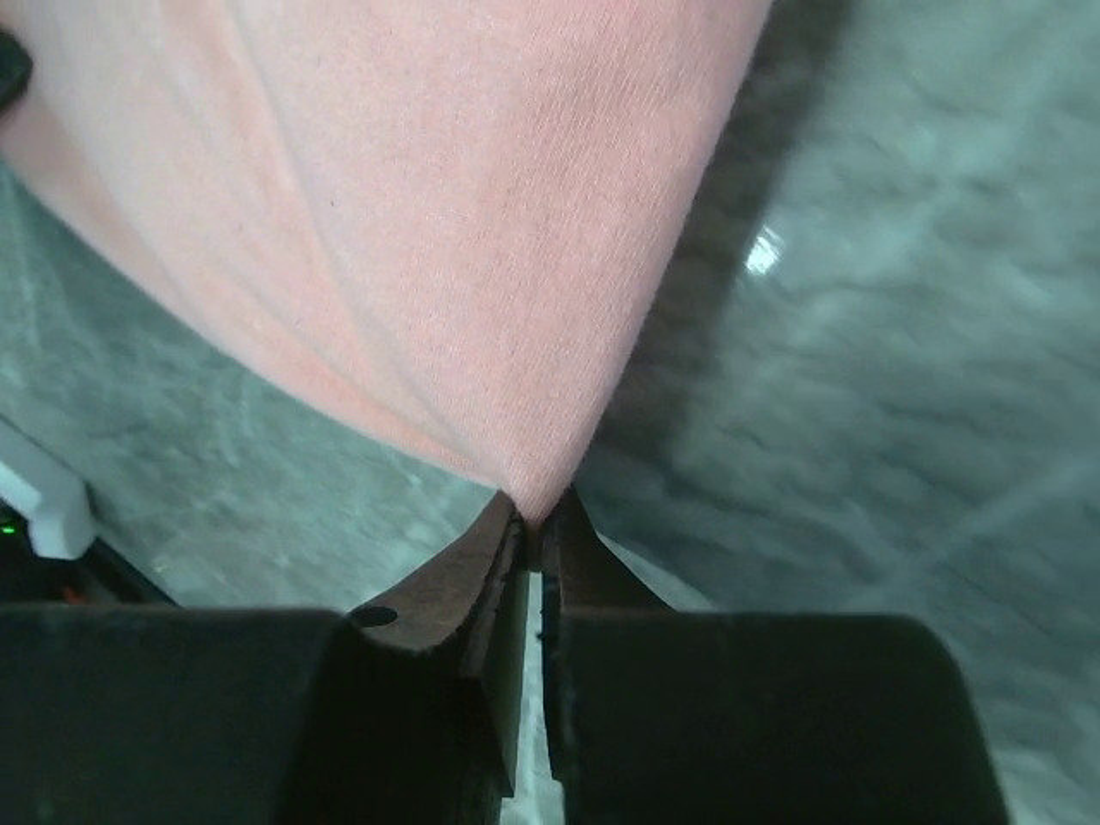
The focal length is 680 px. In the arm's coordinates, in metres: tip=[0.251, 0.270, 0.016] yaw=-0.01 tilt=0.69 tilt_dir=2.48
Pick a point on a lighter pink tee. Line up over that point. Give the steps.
Lighter pink tee: pixel (415, 205)
Where the gripper would land: (552, 482)
Offset right in the image ~ -0.024 m
Offset up in the image ~ 0.061 m
Image right, in the arm's axes = (cos(yaw), sin(yaw)) = (cos(-0.01), sin(-0.01)) = (1.000, -0.010)
Image up, in the arm's axes = (-sin(yaw), cos(yaw)) = (0.010, 1.000)
Move = offset right * image right + offset up * image up = -0.024 * (1.000, -0.010) + 0.061 * (0.010, 1.000) = (-0.023, 0.061) m
New position = tip + move = (0.251, 0.270) + (-0.023, 0.061) = (0.228, 0.331) m
Length of the move = sqrt((-0.023)**2 + 0.061**2) = 0.065 m
Lined up before the move (within 0.02 m)? 0.065 >= 0.02, so no
